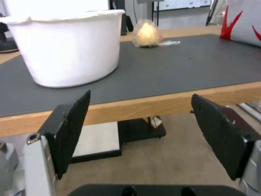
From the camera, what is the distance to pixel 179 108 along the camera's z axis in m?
0.236

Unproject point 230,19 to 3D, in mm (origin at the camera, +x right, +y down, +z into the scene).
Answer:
(335, -198, 435)

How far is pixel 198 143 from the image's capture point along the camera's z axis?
1.195m

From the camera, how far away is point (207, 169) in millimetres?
1013

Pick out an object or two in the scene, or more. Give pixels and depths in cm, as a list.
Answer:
- bowl (65, 45): 21.9 cm

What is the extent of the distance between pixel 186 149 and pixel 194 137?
161 mm

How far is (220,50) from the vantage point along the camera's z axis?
1.290ft

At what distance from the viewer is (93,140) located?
3.578 ft

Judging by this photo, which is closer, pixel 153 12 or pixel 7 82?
pixel 7 82

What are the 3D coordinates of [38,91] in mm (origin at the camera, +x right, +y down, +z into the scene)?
(-181, -11, 258)

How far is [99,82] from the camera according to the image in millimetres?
272

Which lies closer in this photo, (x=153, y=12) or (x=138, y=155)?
(x=138, y=155)

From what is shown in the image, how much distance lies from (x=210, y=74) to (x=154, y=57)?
0.149 meters

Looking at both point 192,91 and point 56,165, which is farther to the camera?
point 192,91

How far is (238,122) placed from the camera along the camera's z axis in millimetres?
82

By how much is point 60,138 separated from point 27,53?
21.5cm

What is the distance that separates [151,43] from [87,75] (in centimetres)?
26.6

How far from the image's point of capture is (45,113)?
0.690ft
